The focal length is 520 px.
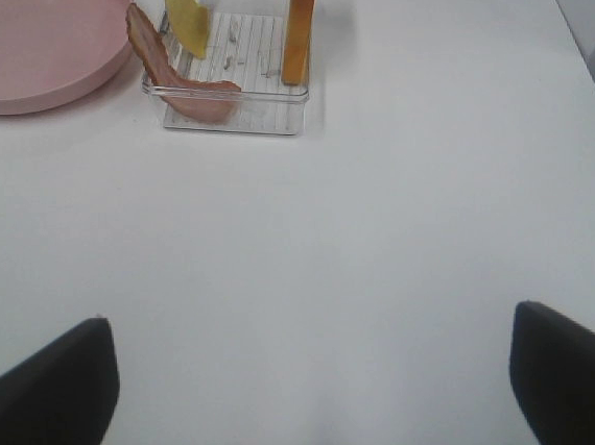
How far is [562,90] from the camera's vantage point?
50.2 centimetres

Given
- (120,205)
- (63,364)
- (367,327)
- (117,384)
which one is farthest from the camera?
(120,205)

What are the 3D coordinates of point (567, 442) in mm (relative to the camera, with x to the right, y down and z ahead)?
(51, 42, 100)

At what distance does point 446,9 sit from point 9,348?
1.702 feet

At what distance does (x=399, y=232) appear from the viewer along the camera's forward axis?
15.75 inches

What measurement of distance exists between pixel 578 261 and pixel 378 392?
0.619ft

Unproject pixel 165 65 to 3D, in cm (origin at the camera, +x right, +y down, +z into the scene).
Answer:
(-11.0, -13.1, 43.5)

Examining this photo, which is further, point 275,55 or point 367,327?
point 275,55

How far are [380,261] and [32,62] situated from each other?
362 millimetres

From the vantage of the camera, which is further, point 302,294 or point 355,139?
point 355,139

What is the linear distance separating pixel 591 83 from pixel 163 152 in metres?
0.415

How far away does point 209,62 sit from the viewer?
0.501m

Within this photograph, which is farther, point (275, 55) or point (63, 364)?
point (275, 55)

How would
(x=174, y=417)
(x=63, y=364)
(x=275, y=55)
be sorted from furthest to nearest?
(x=275, y=55), (x=174, y=417), (x=63, y=364)

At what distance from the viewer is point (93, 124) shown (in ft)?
1.473

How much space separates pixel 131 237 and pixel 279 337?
13.4 cm

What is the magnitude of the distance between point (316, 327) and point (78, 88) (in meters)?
0.286

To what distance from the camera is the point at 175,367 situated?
335 mm

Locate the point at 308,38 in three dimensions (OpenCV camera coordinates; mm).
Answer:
(9, -158, 443)

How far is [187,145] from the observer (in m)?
0.440

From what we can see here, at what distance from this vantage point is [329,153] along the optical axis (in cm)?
44.2

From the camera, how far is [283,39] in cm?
52.6

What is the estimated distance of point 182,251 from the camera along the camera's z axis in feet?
1.254
